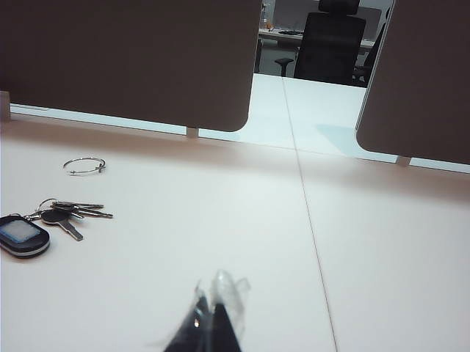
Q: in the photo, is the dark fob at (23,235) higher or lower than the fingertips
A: higher
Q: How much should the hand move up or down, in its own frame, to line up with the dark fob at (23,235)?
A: 133 millimetres down
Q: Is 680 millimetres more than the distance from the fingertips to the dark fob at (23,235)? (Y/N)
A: Y
